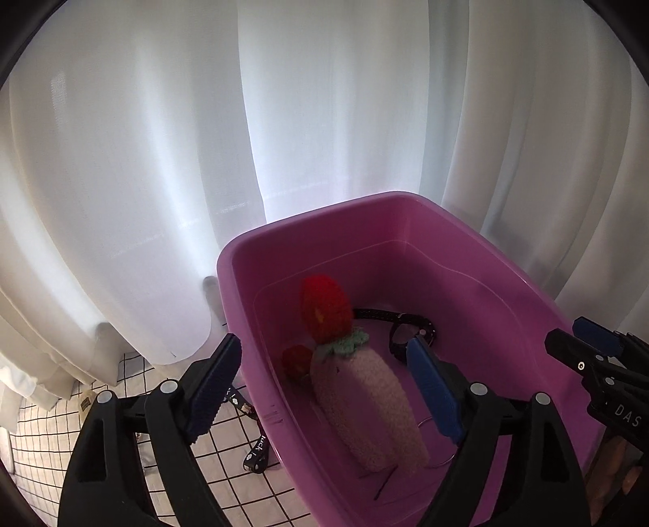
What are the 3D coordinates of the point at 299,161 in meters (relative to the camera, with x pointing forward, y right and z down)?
(0.252, -0.026, -0.119)

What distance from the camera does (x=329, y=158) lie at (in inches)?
10.53

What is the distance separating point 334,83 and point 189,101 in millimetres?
145

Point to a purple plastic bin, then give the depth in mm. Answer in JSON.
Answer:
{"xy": [506, 264], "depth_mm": 203}

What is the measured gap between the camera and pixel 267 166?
9.35 inches

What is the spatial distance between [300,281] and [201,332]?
0.457 feet

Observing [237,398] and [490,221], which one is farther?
[490,221]

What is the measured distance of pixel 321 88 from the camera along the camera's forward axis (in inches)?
8.06

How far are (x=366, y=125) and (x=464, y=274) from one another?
0.202 meters

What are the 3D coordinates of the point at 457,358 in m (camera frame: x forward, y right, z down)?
(0.296, 0.186, 0.123)

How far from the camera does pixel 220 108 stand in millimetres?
154

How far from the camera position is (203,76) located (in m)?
0.129

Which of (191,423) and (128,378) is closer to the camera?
(191,423)

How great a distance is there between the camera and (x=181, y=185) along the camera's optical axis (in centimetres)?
19.9

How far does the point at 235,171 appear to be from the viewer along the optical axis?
0.200 m

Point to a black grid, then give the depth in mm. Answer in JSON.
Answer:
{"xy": [227, 465], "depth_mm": 224}

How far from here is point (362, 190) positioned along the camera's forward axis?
0.972ft

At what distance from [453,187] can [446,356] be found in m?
0.239

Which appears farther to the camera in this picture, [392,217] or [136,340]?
[392,217]

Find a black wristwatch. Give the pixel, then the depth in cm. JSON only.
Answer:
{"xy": [410, 328], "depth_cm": 34.3}
